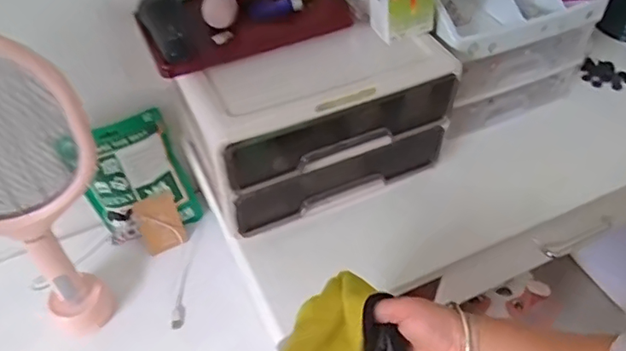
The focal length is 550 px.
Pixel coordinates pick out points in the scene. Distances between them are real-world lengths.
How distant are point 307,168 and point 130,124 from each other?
12.21 inches

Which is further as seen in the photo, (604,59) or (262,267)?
(604,59)

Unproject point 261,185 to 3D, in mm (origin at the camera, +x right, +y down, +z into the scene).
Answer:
(-63, 12, 667)

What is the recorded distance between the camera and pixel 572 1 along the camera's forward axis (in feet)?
2.531

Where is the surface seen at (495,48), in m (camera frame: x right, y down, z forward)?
(0.244, -0.171, 0.738)

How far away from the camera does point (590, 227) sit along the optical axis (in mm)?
832

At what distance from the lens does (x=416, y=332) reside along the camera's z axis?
48.5 cm

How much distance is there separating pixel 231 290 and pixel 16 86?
0.497 m

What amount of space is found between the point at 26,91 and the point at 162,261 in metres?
0.443

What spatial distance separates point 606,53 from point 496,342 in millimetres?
737

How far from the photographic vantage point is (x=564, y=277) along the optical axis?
1.494m

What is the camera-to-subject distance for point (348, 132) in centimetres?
69.1

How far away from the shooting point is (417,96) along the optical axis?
0.682 meters

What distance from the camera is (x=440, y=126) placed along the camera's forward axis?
0.751 meters

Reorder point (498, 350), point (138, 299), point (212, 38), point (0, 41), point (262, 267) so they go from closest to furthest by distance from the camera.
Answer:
point (498, 350) < point (0, 41) < point (212, 38) < point (262, 267) < point (138, 299)

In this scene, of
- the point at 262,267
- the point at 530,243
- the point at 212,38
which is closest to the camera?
the point at 212,38

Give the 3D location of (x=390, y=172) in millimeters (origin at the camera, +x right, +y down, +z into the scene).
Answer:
(109, -4, 776)

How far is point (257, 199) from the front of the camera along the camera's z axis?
0.716 metres

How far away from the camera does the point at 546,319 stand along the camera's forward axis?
4.953 ft

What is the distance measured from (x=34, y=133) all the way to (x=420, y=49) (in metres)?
0.469

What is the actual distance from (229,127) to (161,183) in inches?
12.56

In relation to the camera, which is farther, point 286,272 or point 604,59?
point 604,59

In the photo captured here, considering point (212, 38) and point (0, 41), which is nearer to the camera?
point (0, 41)
